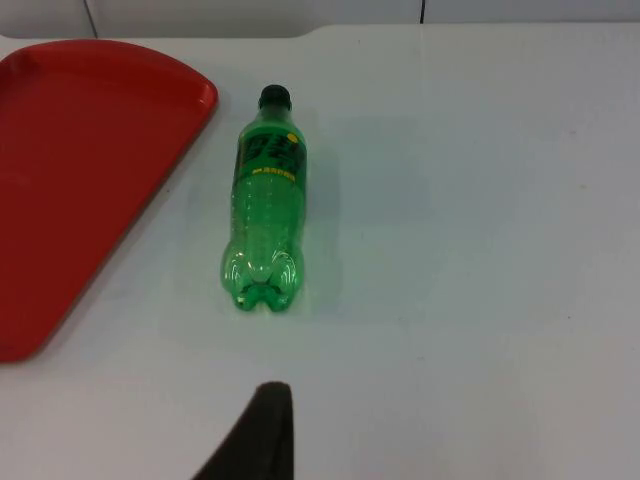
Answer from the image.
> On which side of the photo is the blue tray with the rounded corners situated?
The tray is red, on the left.
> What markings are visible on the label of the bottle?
Large dark characters and smaller yellow lettering.
> The point at (564,39) or the point at (609,394), farther from camera?
point at (564,39)
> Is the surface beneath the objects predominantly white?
Yes, the surface is predominantly white.
> Distance from camera: which is greater, the point at (101,59) or the point at (196,249)?
point at (101,59)
> Need depth of the tray at (81,170) from the camera. Measure in cm.
57.3
